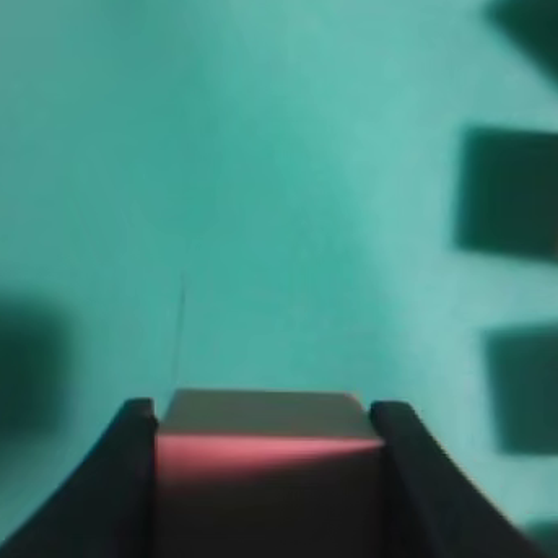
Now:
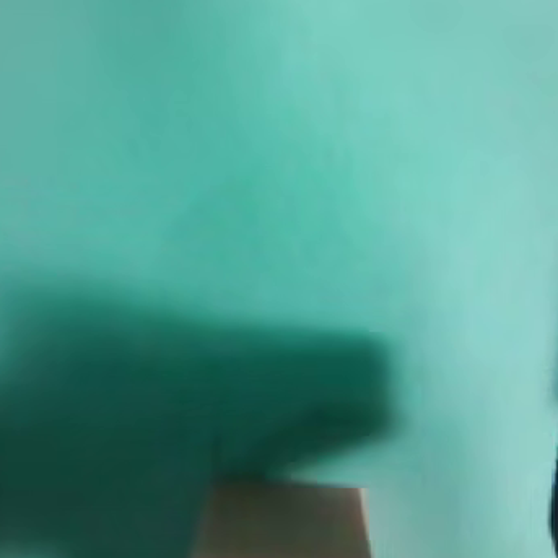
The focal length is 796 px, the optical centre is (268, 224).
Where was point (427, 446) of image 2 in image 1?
[361, 291]
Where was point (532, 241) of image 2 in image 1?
[431, 127]
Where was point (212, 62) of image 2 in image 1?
[187, 3]
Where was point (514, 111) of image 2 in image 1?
[411, 30]
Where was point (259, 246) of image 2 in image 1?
[227, 141]
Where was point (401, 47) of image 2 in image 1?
out of view
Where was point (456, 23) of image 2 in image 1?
out of view
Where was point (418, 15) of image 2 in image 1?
out of view
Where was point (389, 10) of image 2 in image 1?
out of view
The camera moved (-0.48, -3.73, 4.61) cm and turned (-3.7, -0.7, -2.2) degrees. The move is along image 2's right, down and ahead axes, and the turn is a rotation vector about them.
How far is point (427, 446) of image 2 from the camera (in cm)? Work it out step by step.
Same point in image 1: (361, 291)
Lens distortion: small
Corrected for the turn = (361, 291) rotated by (3.7, 0.7, 2.2) degrees = (369, 243)
Shift in y = 243 − 446 = -203 px
Pixels from centre = 243 − 224 = 19 px
Depth = (focal length × move down − pixels from centre × move ahead) / shift = (796 × (-3.73) − 19 × 4.61) / (-203) = (-2969.08 − 87.59) / (-203) = -3056.67 / (-203) = 15.1 cm
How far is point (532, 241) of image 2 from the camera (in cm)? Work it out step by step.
Same point in image 1: (431, 127)
Lens distortion: small
Corrected for the turn = (431, 127) rotated by (3.7, 0.7, 2.2) degrees = (447, 81)
Shift in y = 81 − 241 = -160 px
Pixels from centre = 81 − 224 = -143 px
Depth = (focal length × move down − pixels from centre × move ahead) / shift = (796 × (-3.73) − (-143) × 4.61) / (-160) = (-2969.08 − (-659.23)) / (-160) = -2309.85 / (-160) = 14.4 cm
